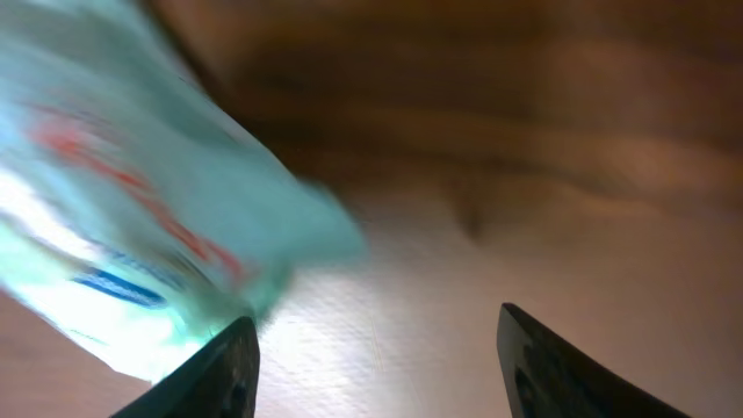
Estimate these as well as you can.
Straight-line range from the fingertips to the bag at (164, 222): 0.062 m.
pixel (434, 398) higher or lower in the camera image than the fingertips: Lower.
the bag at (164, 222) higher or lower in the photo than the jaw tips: Higher.
